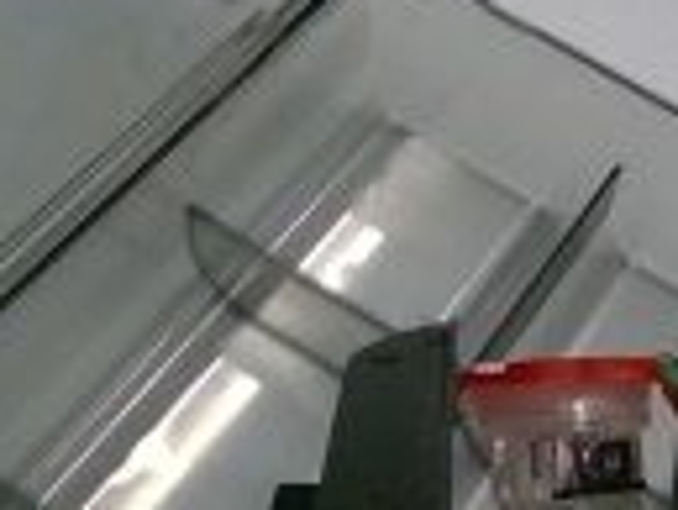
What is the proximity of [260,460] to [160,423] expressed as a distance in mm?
20

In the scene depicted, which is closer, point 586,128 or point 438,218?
point 586,128

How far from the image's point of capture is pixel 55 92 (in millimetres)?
250

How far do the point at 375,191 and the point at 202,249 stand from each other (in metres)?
0.04

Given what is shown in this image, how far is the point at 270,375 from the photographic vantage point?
0.22m

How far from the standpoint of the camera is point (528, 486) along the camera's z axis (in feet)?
0.31

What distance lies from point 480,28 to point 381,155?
0.04m

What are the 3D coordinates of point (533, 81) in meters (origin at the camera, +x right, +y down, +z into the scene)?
(0.039, -0.034, 0.225)

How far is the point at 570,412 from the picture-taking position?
3.63 inches

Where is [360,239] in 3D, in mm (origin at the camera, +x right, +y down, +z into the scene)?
(5, -3, 241)

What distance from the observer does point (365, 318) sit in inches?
8.09

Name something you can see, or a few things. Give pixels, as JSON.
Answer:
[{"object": "small toy ring", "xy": [554, 449]}]

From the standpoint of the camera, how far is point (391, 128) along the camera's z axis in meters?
0.26

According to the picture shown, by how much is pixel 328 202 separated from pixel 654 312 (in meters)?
0.07

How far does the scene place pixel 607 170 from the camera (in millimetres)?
230

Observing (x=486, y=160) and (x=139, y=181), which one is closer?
(x=139, y=181)

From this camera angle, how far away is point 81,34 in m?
0.26

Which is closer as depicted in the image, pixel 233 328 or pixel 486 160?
pixel 233 328
